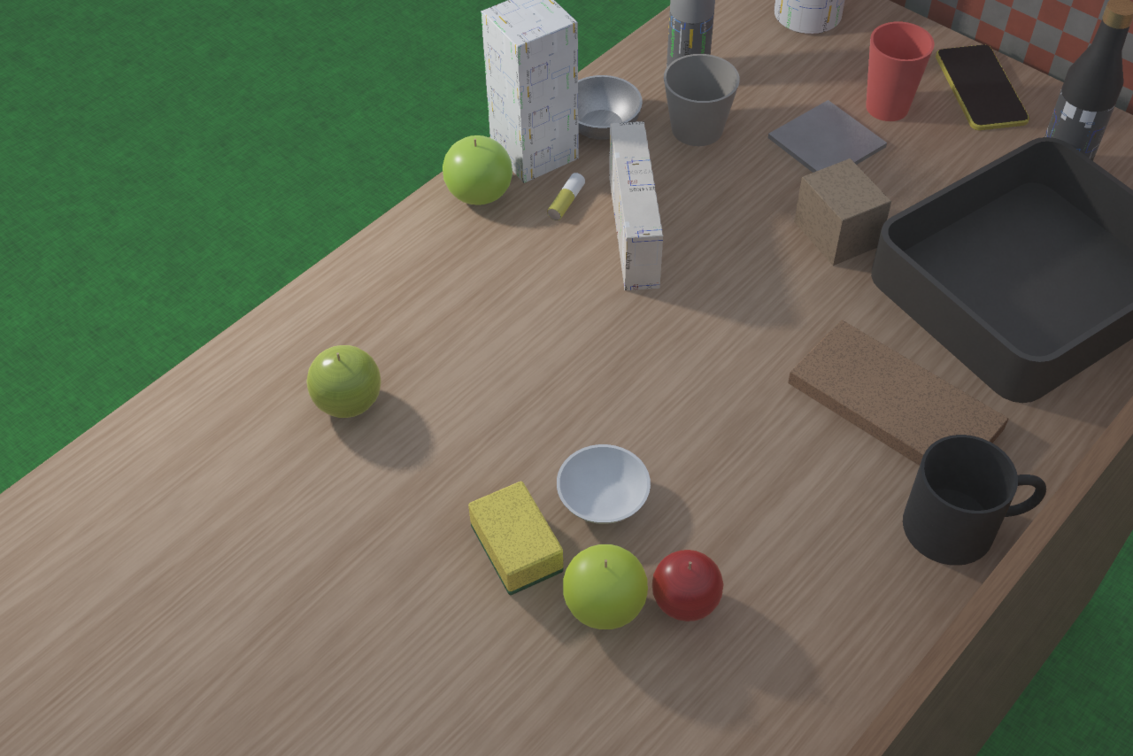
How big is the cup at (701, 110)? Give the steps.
Actual size ~ 10.9 cm
Endpoints: (701, 54), (701, 145)
Size in pixels = 145 - 54 = 91 px
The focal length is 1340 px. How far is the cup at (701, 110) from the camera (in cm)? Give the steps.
Depth = focal length * actual size / size in pixels = 1340 * 10.9 / 91 = 160.5 cm
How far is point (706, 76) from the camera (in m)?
1.613
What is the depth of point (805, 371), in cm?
137.0
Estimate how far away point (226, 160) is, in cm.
298.1
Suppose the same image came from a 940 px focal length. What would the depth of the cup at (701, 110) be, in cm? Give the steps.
Depth = focal length * actual size / size in pixels = 940 * 10.9 / 91 = 112.6 cm
